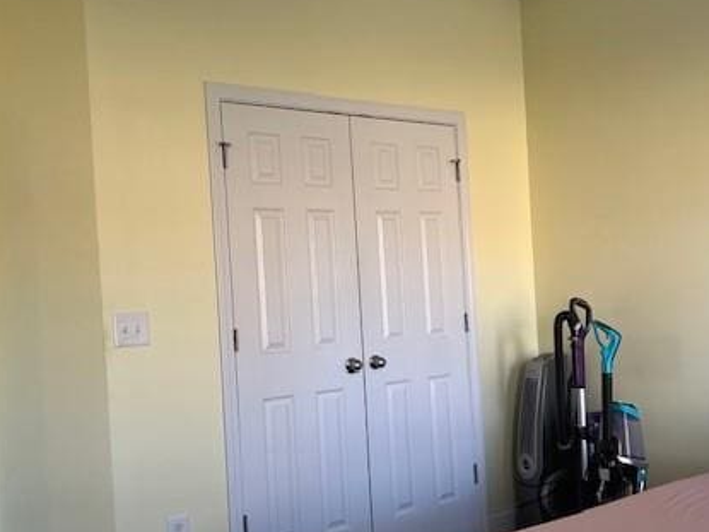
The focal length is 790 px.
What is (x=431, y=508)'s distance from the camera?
3.61m

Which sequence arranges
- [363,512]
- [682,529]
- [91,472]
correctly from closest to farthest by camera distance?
1. [682,529]
2. [91,472]
3. [363,512]

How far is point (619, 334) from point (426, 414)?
3.10 ft

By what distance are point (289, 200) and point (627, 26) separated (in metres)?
1.70

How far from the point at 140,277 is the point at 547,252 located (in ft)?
6.59

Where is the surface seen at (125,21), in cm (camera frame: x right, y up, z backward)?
(-84, 90, -302)

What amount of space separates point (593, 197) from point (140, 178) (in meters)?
2.03

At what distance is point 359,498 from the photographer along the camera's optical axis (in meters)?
3.40

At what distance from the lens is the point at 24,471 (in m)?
2.93

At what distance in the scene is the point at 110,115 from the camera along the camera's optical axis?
9.69 ft

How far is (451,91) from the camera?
383 centimetres

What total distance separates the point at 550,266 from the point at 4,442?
255 cm

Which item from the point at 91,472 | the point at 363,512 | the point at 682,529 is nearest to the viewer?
the point at 682,529

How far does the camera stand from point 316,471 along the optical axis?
3305 millimetres

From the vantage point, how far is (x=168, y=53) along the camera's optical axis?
309 centimetres

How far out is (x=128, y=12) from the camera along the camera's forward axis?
3.03 m

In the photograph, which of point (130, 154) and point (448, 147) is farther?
point (448, 147)

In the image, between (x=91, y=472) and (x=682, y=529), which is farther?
(x=91, y=472)

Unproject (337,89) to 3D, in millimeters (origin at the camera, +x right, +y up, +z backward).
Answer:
(-71, 763, -3482)

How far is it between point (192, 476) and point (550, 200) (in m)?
2.15

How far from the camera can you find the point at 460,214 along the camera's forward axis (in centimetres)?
380

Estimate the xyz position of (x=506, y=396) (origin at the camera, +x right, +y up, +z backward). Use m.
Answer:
(0.76, -0.65, -3.89)

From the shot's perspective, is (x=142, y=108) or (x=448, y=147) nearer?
(x=142, y=108)
